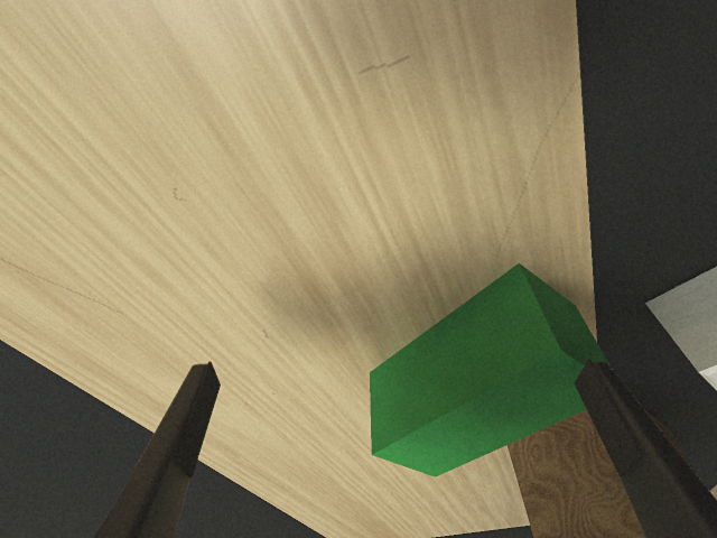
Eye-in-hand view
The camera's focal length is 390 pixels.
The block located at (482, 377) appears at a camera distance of 120 mm.
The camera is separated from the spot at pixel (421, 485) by 256 mm.
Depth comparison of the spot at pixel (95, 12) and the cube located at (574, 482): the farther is the cube located at (574, 482).
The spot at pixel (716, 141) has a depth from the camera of 104 mm.
